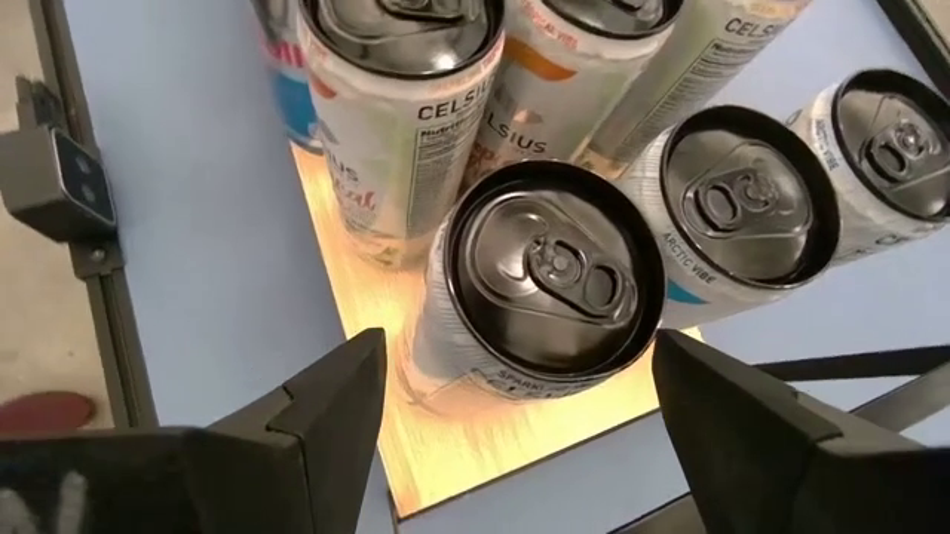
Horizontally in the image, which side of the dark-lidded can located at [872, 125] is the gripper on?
Left

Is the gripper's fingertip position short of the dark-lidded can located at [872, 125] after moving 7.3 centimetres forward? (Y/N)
N

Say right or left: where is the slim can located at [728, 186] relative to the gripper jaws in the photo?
Right

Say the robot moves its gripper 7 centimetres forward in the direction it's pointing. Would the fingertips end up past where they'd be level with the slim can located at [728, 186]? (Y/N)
Y

